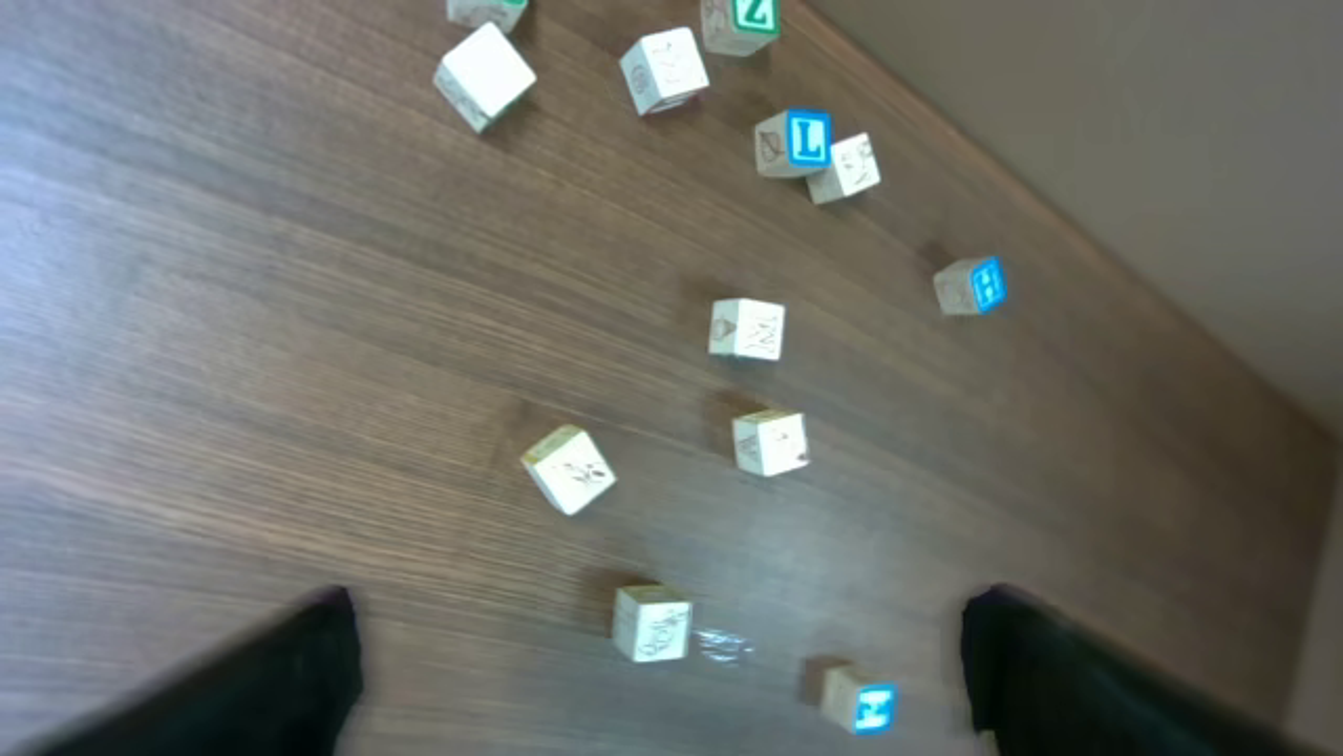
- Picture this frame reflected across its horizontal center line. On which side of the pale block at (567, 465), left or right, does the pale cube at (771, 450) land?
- right
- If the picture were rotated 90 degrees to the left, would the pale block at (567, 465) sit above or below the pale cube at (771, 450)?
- below
